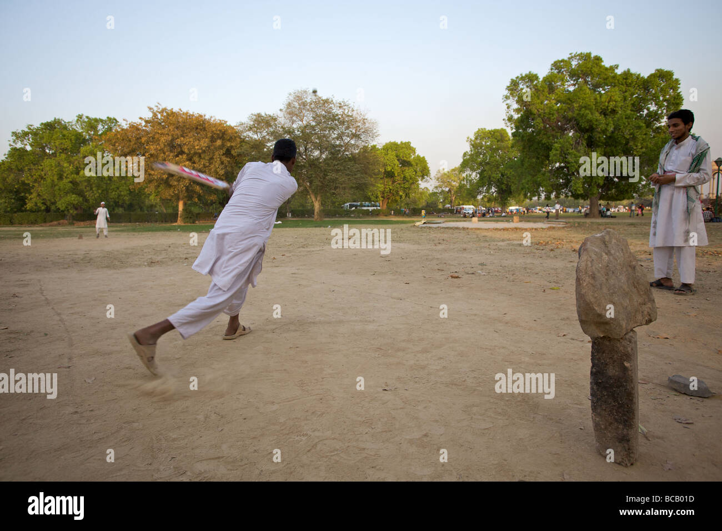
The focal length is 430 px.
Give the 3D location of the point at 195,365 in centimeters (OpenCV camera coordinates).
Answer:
(-154, 93, 397)

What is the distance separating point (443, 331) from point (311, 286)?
3641 mm

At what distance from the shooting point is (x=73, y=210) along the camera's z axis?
48969 mm

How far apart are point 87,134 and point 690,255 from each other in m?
63.8

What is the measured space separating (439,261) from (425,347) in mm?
7336

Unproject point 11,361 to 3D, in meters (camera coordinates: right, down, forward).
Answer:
(-3.29, 0.90, 4.00)

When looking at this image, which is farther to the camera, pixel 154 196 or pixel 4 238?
pixel 154 196

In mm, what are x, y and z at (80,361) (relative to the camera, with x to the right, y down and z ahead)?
(-2641, 908, 4008)

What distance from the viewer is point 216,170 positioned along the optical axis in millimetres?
39312

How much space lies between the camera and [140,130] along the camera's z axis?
4072 centimetres

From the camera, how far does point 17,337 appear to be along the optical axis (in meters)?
4.77

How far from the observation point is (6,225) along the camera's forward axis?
4778cm

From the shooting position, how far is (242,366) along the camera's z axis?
3898 mm

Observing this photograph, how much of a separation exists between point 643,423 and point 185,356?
3860mm

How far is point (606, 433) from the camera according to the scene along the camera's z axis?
7.75ft

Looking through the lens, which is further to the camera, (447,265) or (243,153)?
(243,153)

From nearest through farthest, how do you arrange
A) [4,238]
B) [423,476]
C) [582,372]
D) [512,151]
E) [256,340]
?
[423,476], [582,372], [256,340], [4,238], [512,151]

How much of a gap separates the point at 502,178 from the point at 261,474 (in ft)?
233

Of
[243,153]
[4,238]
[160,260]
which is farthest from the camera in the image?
[243,153]

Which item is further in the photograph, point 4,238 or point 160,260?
point 4,238

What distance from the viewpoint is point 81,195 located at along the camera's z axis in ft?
162

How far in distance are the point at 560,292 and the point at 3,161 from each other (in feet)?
204

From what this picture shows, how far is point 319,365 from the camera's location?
3898 mm
